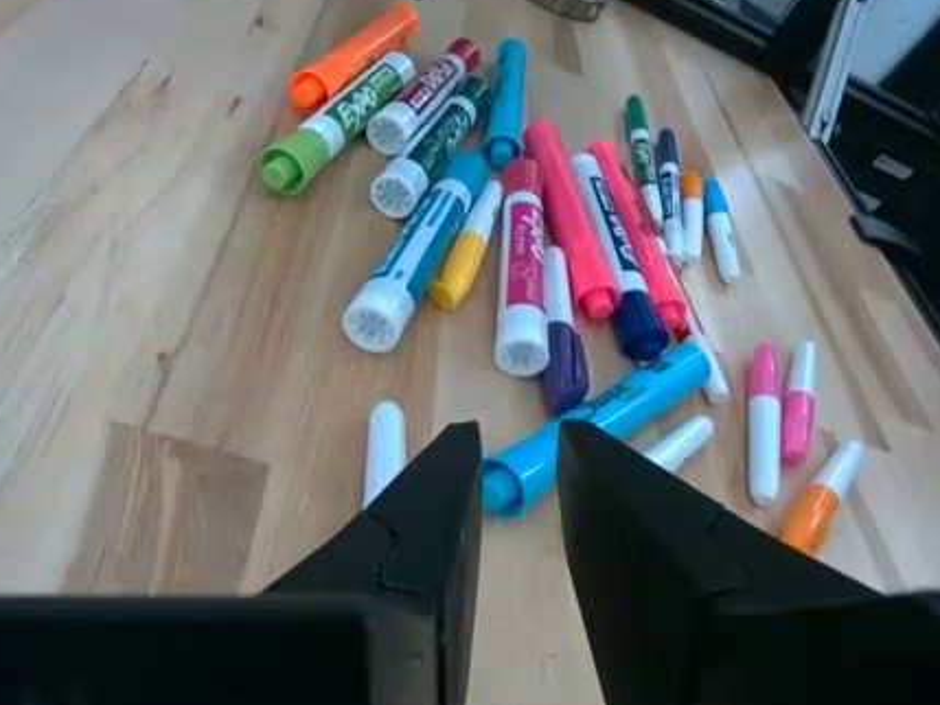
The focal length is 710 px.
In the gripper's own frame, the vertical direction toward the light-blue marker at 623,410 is down.
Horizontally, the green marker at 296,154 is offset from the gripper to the left.
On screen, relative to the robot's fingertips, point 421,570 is lower.
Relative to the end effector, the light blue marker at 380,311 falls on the left.
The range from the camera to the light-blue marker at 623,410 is 23.4 centimeters.
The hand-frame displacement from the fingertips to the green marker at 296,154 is 6.9 centimeters left, 2.9 centimeters up and 16.1 centimeters forward.
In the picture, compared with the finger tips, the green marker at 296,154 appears higher.
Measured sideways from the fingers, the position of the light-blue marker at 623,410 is 4.3 centimeters right.
